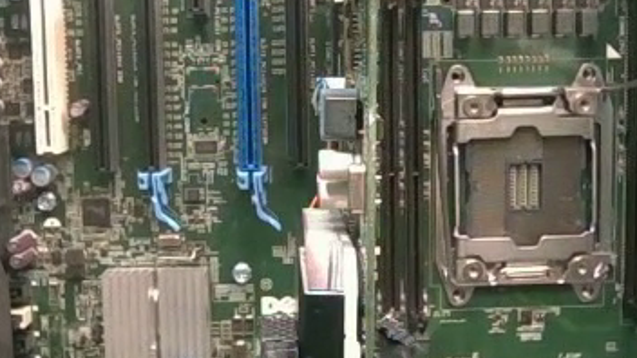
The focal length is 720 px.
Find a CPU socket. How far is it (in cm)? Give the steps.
Position in the image: (523, 160)
Endpoints: (523, 86), (525, 283)
Size in pixels = √((525 - 523)² + (283 - 86)²) = 197 px
Actual size ≈ 8.4 cm
Distance = focal length × actual size / size in pixels = 720 × 8.4 / 197 = 30.7 cm
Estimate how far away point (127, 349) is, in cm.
30.2
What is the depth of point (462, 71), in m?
0.299
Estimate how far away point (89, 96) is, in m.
0.298
